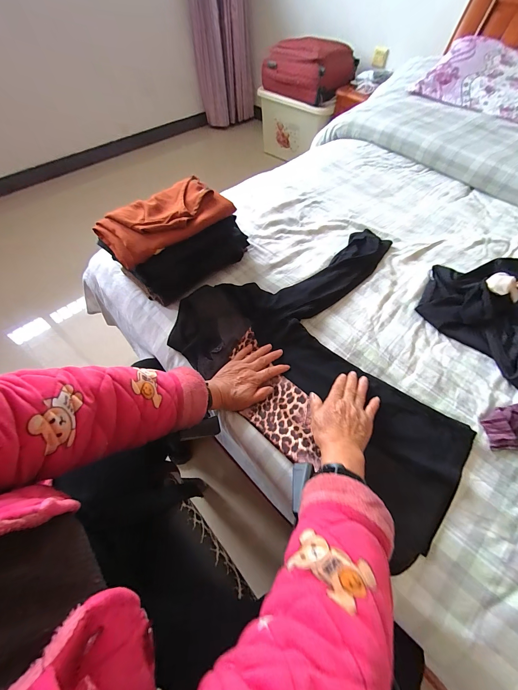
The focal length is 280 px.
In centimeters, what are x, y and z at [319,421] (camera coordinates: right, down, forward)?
(9.5, 12.1, 43.6)

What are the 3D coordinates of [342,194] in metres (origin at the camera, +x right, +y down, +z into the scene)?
(0.278, -0.498, 0.913)

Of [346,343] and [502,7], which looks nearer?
[346,343]

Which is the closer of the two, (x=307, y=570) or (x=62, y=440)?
(x=307, y=570)

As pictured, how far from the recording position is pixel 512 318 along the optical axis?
1.920 feet

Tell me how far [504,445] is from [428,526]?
0.195 meters

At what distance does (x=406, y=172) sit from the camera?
3.333ft

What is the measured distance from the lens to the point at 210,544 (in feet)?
1.522

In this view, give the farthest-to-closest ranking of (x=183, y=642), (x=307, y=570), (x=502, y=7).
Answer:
(x=502, y=7), (x=183, y=642), (x=307, y=570)

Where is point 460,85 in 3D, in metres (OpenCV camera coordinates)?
(0.881, -1.137, 1.207)

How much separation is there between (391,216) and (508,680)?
94.8 centimetres

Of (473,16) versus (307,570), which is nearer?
(307,570)

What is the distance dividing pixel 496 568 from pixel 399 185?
105.5 centimetres

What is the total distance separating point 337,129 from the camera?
118.2cm

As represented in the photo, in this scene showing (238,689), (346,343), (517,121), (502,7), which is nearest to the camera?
(238,689)

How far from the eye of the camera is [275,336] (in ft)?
1.880

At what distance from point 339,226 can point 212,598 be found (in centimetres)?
88.7

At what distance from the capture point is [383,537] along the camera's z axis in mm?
284

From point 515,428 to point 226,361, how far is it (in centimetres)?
51.9

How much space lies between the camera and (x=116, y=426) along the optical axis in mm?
343

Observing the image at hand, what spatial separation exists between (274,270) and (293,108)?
205.9 cm

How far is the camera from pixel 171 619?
0.361 m

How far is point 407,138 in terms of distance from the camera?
1.053 m
